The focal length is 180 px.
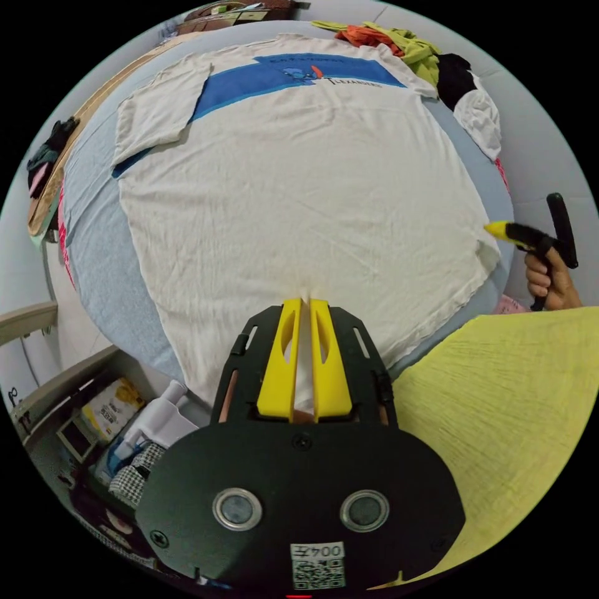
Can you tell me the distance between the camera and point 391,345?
0.21 metres

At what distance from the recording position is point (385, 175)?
0.608 feet

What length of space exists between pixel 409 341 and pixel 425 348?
0.160 ft

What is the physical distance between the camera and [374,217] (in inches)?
7.52

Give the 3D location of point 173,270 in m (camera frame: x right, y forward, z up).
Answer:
(-0.145, 0.162, 0.039)

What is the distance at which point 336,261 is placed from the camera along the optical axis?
19.1cm

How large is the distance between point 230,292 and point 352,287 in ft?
0.44

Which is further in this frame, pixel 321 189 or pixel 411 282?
pixel 411 282

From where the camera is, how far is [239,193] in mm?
163

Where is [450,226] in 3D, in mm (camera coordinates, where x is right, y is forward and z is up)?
(248, 214, 133)

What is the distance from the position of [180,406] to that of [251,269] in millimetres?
1268

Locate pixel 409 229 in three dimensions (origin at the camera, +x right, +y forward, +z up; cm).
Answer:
(14.4, 20.1, 10.2)

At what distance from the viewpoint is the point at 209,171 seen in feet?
0.50

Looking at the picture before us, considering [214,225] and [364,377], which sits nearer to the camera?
[364,377]

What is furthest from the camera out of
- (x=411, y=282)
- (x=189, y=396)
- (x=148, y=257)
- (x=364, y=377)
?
(x=189, y=396)

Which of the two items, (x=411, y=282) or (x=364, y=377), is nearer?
(x=364, y=377)

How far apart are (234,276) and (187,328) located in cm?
8.1

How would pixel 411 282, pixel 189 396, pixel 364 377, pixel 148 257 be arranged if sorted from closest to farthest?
pixel 364 377
pixel 148 257
pixel 411 282
pixel 189 396

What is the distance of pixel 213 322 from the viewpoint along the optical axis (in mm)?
176

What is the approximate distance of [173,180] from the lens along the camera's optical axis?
0.473 ft

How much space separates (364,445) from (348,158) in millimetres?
272

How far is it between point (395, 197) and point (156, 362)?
0.38 meters

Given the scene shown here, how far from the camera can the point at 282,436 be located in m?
0.05
